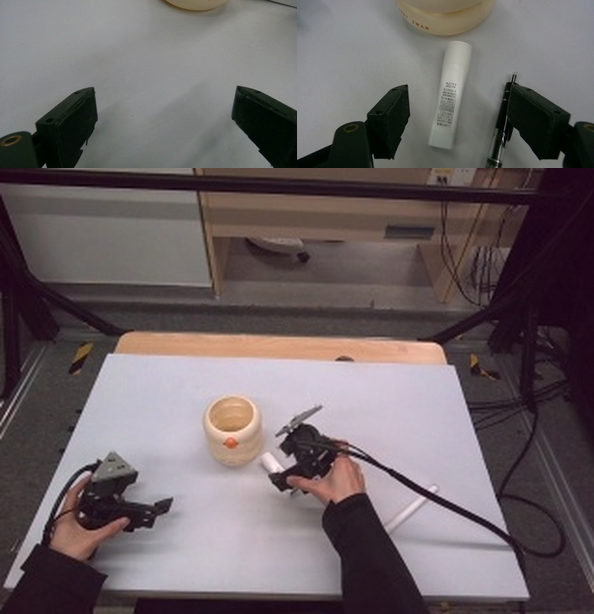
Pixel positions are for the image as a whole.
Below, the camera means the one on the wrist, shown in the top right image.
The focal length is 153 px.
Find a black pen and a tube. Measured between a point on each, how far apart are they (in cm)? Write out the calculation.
Black pen: at (503, 118), depth ~ 12.8 cm
Tube: at (451, 94), depth ~ 12.3 cm
Gap across the image ~ 4.9 cm
Depth gap = 12.8 - 12.3 = 0.5 cm
Distance = sqrt(gap across the image**2 + depth gap**2) = sqrt(4.9**2 + 0.5**2) = 4.9 cm
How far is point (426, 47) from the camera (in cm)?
15.8
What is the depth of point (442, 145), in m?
0.115
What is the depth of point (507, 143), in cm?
13.1
